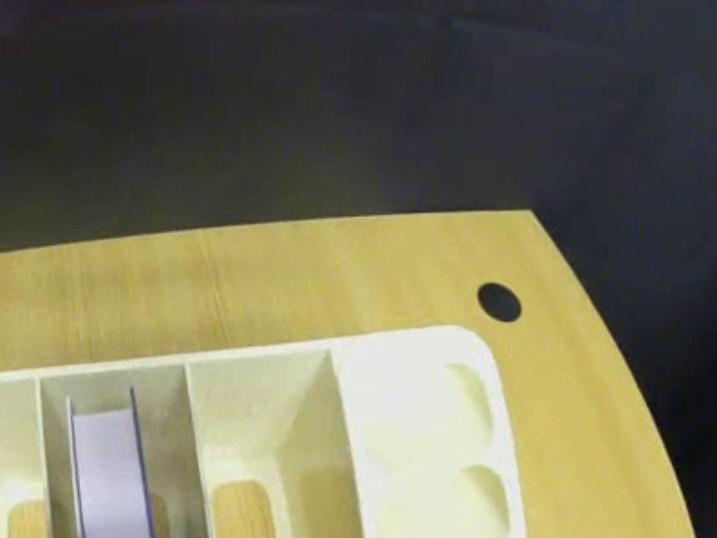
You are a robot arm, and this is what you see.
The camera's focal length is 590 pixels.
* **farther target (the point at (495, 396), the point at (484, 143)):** The point at (484, 143)
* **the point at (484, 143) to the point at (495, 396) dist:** 35.2 cm
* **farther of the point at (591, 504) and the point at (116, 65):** The point at (591, 504)
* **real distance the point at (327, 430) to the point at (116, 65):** 32.0 cm
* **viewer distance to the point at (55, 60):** 34.6 cm
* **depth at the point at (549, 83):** 54.3 cm
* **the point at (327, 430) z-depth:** 33.2 cm
